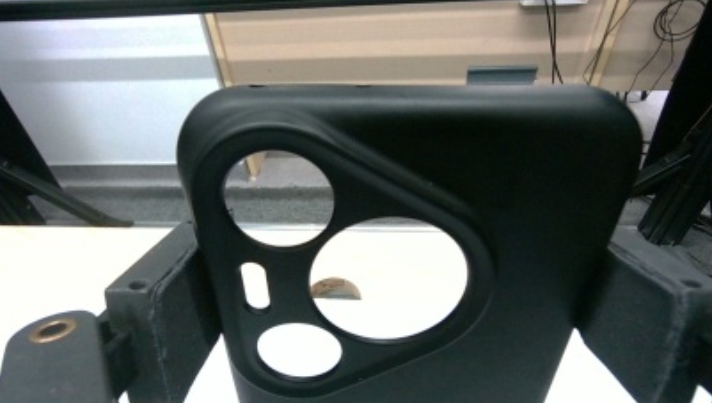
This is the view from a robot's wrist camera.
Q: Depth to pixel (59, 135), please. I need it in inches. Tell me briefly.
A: Approximately 57.6 inches.
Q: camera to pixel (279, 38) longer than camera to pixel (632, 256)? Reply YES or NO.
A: YES
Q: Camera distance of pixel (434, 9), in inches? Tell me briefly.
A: About 43.9 inches from the camera.
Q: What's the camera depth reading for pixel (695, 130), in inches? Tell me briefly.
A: 37.6 inches or so.
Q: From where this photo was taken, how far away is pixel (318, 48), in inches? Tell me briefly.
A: 48.1 inches from the camera.
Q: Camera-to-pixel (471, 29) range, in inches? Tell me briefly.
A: The depth is 45.0 inches.
